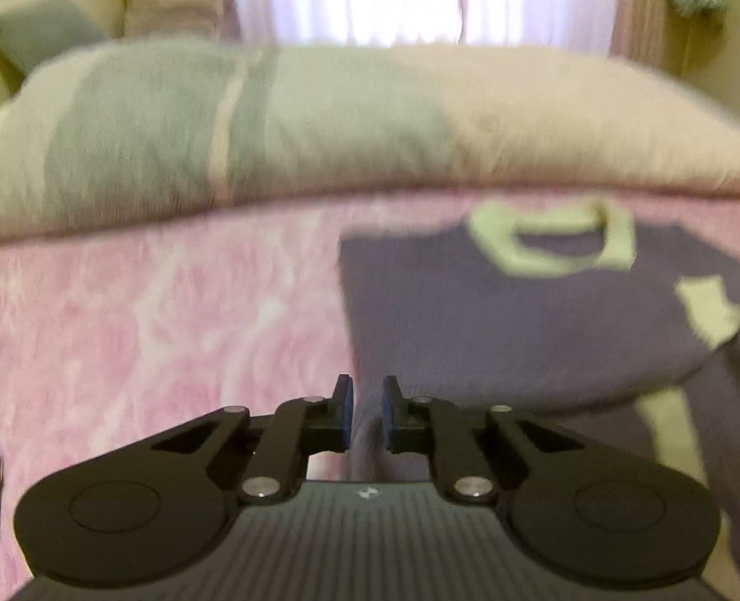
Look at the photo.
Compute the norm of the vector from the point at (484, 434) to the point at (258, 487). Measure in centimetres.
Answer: Around 5.9 cm, point to point.
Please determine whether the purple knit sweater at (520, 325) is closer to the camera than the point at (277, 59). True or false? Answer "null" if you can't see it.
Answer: True
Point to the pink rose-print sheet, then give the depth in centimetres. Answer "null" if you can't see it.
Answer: (156, 325), 27.6 cm
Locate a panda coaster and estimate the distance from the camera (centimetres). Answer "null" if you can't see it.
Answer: null
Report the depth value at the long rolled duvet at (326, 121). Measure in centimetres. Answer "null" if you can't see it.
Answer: Maybe 35.9 cm.
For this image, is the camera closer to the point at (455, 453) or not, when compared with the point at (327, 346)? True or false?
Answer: True
